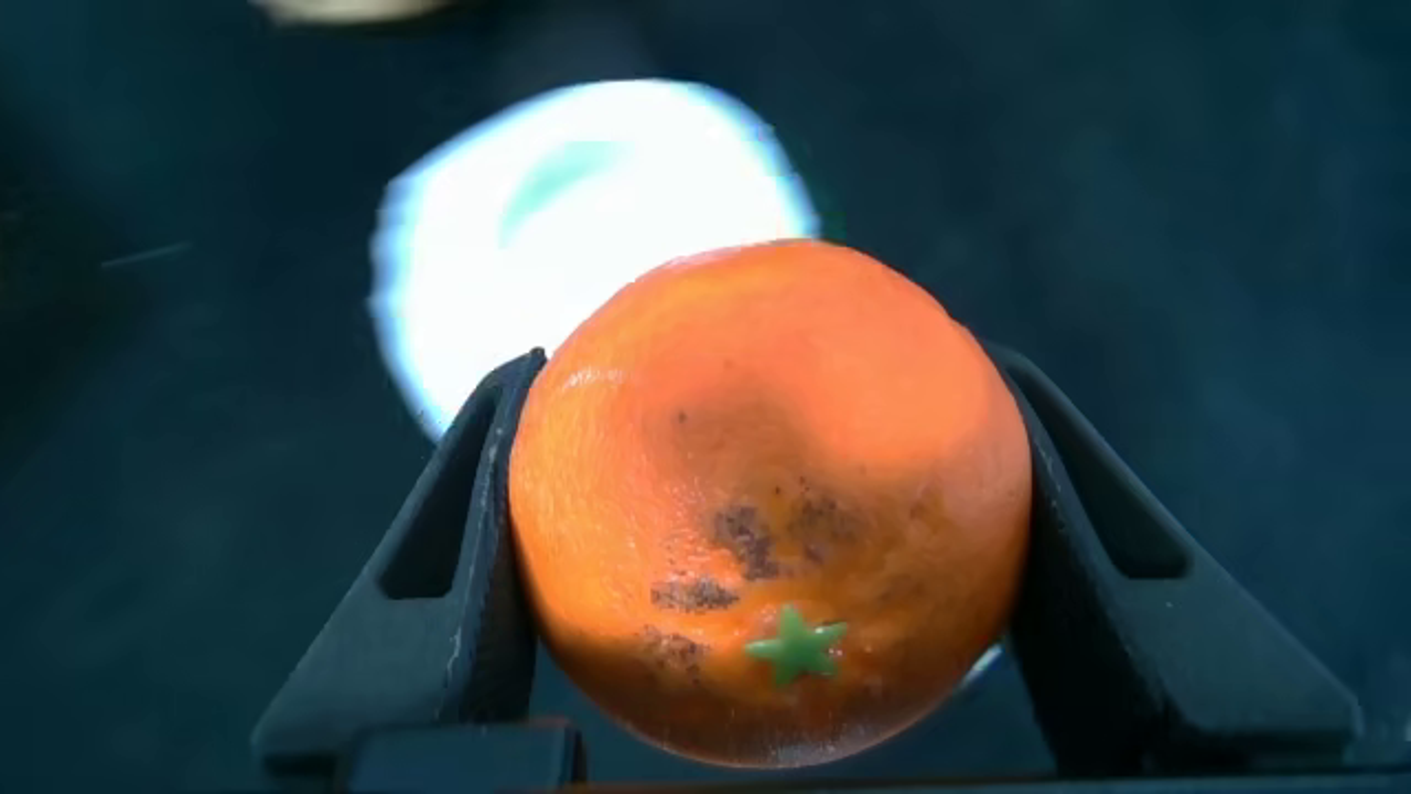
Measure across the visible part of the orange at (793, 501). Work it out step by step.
Real span ≈ 6.2 cm
Endpoints: (521, 556), (1027, 454)
Span in the image = √((1027 − 521)² + (556 − 454)²) = 516 px
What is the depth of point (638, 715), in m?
0.082
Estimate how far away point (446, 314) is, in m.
0.182
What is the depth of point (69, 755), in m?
0.156
